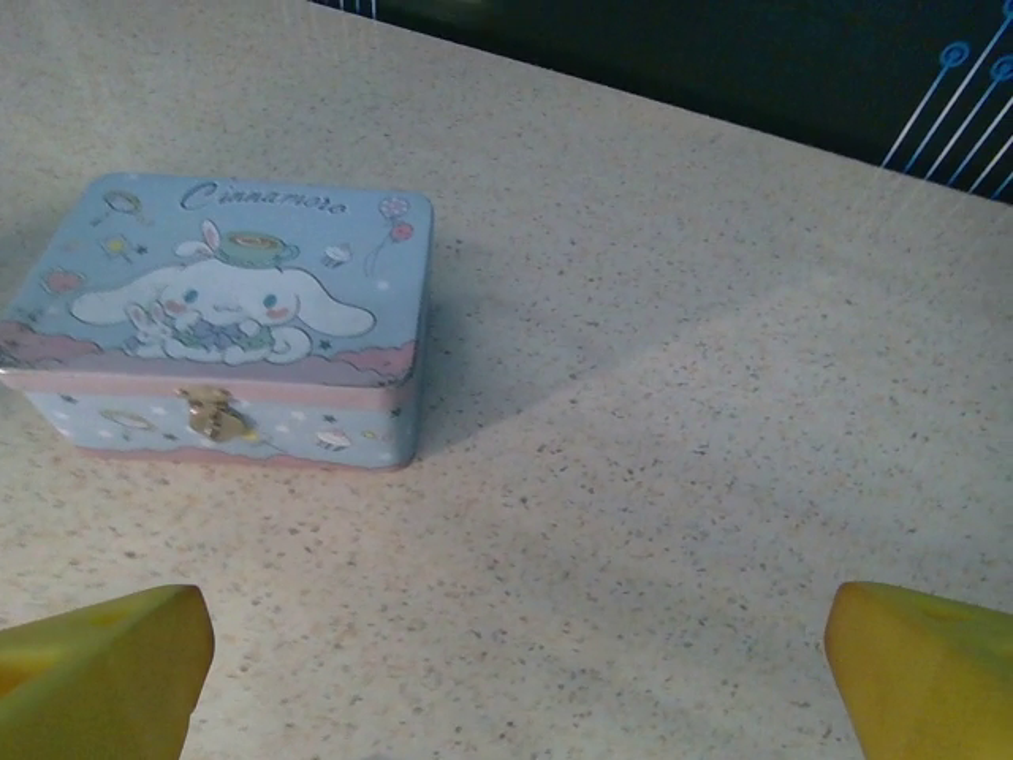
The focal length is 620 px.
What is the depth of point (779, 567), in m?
0.299
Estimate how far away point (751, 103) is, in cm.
54.5
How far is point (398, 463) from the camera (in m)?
0.305
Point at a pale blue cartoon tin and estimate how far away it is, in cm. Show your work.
Location: (198, 317)
Opposite edges: (11, 305), (423, 336)
Apparent span = sqrt((423 - 11)^2 + (336 - 305)^2) = 413 px
Actual span: about 17.4 cm
Depth = focal length * actual span / apparent span = 620 * 17.4 / 413 = 26.1 cm
